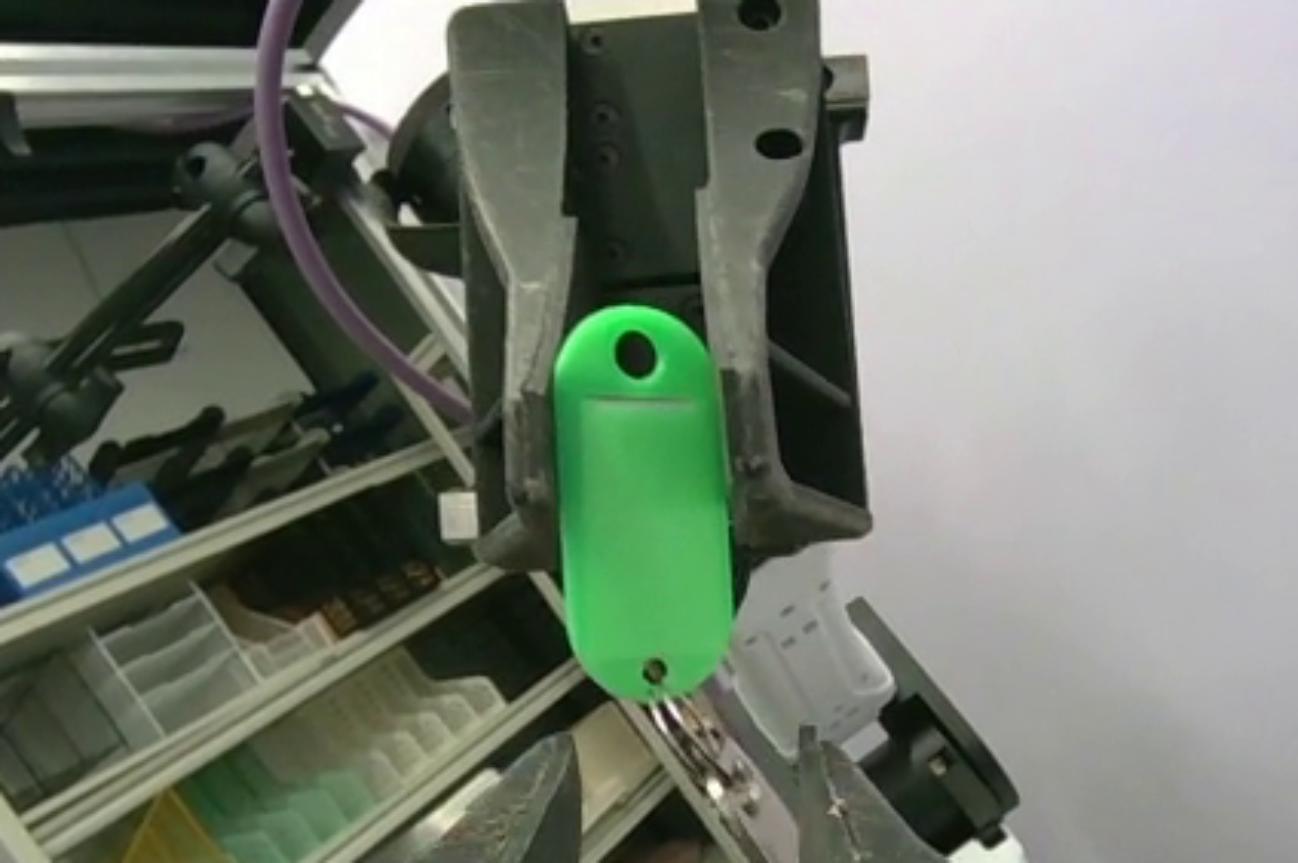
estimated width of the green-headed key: 0.8 inches
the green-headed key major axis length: 1.9 inches
